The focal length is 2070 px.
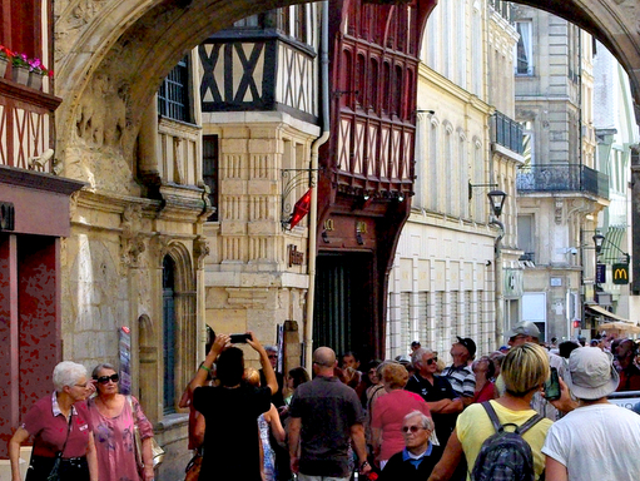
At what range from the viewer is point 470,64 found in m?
49.5

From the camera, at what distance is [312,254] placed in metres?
33.0

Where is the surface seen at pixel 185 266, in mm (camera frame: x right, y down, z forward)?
(-1697, 325, 26210)

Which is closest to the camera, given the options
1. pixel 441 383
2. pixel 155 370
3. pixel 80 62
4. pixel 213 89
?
pixel 441 383

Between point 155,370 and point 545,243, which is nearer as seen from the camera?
point 155,370

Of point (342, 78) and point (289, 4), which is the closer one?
point (289, 4)

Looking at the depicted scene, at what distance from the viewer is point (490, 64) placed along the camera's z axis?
53425 millimetres

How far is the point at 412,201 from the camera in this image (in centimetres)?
4104

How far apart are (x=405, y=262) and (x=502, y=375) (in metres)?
33.7

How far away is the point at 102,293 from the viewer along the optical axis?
21.4 m

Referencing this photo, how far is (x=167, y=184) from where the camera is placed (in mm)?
24721

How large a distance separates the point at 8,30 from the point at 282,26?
13.2 meters

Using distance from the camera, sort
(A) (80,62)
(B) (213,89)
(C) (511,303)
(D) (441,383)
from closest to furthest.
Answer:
1. (D) (441,383)
2. (A) (80,62)
3. (B) (213,89)
4. (C) (511,303)

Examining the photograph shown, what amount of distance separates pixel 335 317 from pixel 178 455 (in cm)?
1090

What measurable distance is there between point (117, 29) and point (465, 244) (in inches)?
1170

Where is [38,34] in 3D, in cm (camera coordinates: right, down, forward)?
(-259, -190, 1897)

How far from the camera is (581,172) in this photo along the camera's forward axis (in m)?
65.8

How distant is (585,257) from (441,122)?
25.2m

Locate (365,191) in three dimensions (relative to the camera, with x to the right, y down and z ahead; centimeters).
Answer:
(78, -86, 3614)

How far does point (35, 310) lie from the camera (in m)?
18.8

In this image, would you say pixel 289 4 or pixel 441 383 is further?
pixel 289 4

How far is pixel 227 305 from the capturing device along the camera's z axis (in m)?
31.3

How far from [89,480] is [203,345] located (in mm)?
15040
